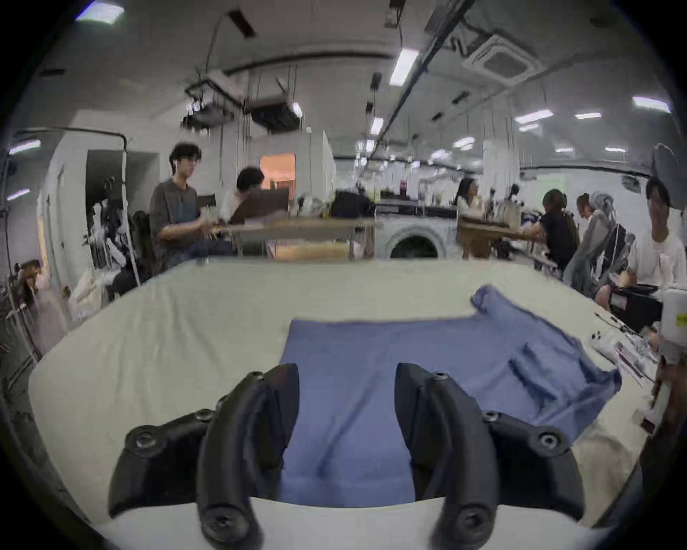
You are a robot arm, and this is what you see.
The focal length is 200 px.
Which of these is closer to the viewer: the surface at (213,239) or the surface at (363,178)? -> The surface at (213,239)
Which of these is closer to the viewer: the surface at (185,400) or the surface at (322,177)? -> The surface at (185,400)
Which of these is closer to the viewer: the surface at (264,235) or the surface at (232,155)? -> The surface at (264,235)
